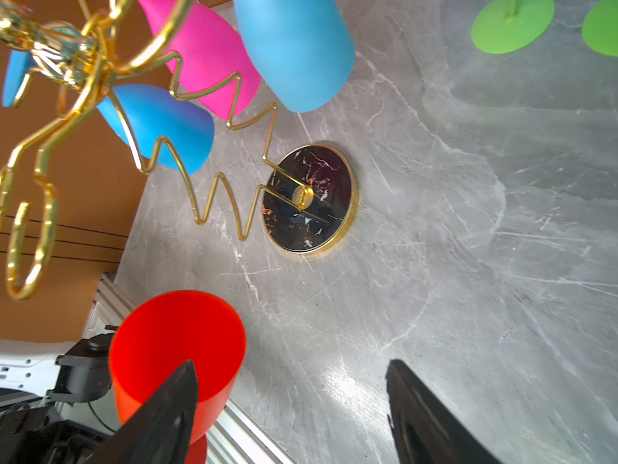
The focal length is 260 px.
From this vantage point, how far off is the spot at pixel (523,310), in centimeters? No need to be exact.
That's 26 cm.
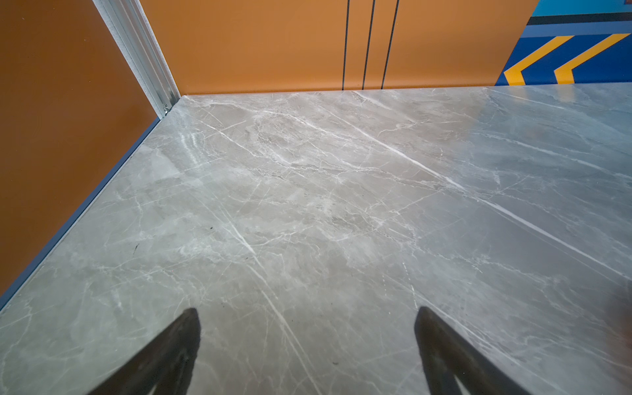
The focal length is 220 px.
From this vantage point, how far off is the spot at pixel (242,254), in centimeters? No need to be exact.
That's 19 cm.
